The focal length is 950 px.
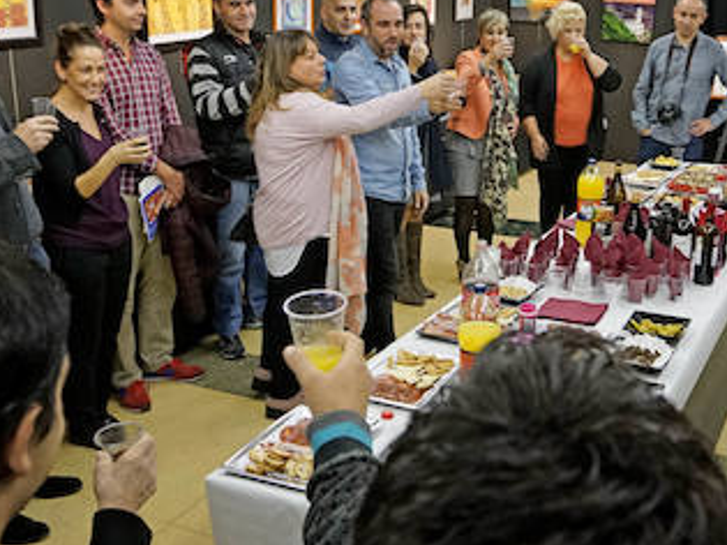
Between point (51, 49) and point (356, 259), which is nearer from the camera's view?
point (356, 259)

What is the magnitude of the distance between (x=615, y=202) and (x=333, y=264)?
1.38 meters

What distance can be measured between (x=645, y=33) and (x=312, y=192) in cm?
658

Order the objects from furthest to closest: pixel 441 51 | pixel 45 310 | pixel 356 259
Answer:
pixel 441 51, pixel 356 259, pixel 45 310

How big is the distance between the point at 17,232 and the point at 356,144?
1487 millimetres

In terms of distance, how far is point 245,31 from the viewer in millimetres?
4820

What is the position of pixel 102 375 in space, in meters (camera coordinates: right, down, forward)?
(-1.02, 0.41, 3.90)

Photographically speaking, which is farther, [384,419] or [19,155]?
[19,155]

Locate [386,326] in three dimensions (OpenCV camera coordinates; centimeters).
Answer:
(12, 24, 428)

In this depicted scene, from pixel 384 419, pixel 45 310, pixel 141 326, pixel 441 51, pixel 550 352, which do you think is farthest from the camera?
pixel 441 51

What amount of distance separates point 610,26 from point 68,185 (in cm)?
699

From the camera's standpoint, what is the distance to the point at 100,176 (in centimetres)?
361

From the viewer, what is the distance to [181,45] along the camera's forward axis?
5.35 metres

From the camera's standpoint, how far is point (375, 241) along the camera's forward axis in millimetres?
4124

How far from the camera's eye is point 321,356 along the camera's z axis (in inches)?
67.6

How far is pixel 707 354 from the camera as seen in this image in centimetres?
293

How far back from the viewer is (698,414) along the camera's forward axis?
305 centimetres

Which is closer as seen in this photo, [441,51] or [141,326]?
[141,326]

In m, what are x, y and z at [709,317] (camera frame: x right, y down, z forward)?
(1.13, 0.15, 2.99)

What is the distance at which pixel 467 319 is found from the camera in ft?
9.32

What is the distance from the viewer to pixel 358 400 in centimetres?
137

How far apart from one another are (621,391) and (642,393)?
3 centimetres

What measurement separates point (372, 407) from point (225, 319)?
2544 millimetres
